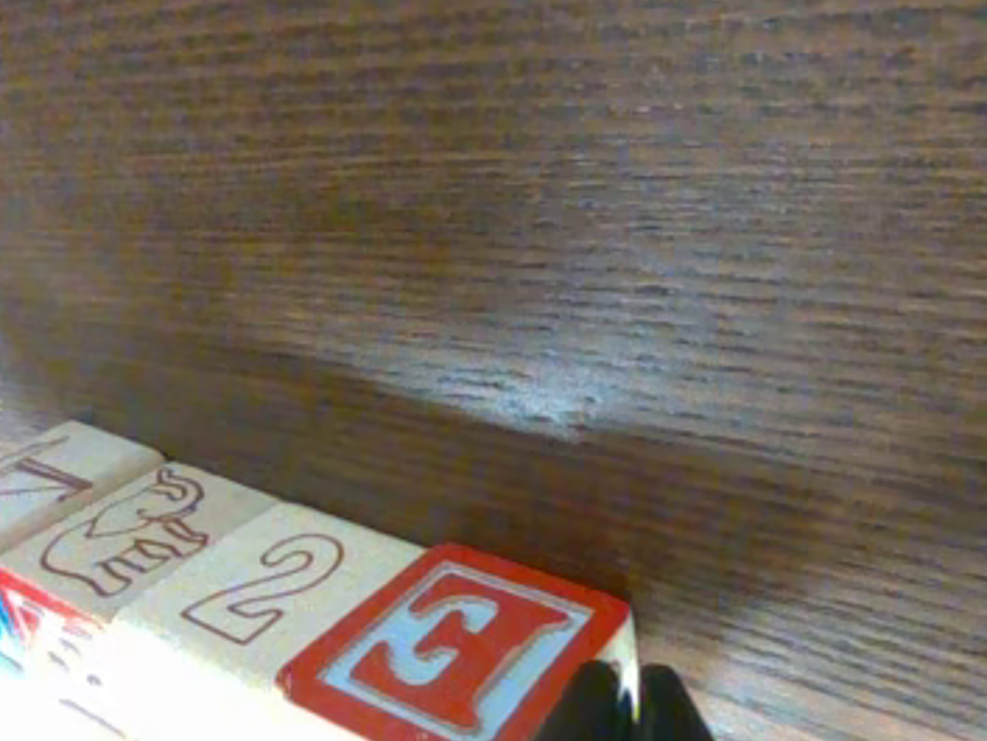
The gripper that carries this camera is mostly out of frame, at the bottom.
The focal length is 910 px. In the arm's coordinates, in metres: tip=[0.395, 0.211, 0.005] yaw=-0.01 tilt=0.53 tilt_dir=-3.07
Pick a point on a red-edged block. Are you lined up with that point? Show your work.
Red-edged block: pixel (440, 669)
Spot straight below the gripper: (675, 634)
Error right in the image ~ -0.018 m
Error up in the image ~ 0.001 m
Image right, in the arm's axes = (cos(yaw), sin(yaw)) = (cos(-0.01), sin(-0.01)) = (1.000, -0.010)
Image up, in the arm's axes = (-sin(yaw), cos(yaw)) = (0.010, 1.000)
Move = error right * image right + error up * image up = -0.018 * (1.000, -0.010) + 0.001 * (0.010, 1.000) = (-0.018, 0.001) m
New position = tip + move = (0.395, 0.211) + (-0.018, 0.001) = (0.377, 0.212) m
Distance to move = sqrt((-0.018)**2 + 0.001**2) = 0.018 m
Lined up (within 0.02 m)? 0.018 < 0.02, so yes
